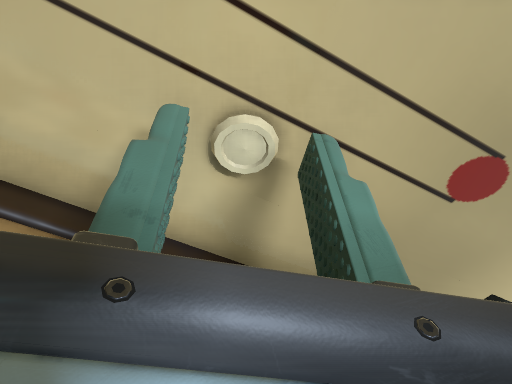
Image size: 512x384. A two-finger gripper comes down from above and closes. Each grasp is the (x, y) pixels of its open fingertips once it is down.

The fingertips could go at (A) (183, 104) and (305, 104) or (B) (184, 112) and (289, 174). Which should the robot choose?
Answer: B

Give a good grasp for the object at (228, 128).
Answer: [[186, 138], [300, 141]]

